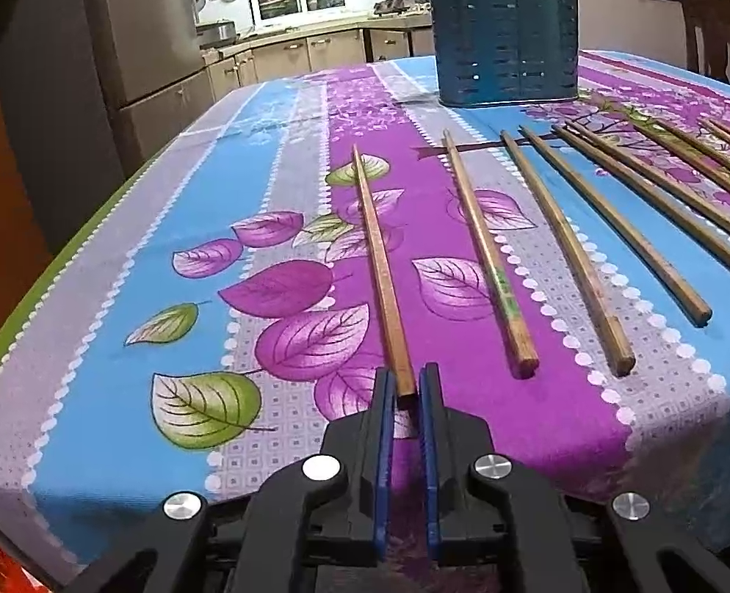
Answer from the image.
Along the viewing direction, how far away is point (620, 353)?
=> Maybe 125 millimetres.
Along the viewing direction, how far away is point (155, 291)?
=> Maybe 209 millimetres.
Along the viewing direction, how far away is point (637, 454)?
=> Maybe 107 millimetres.
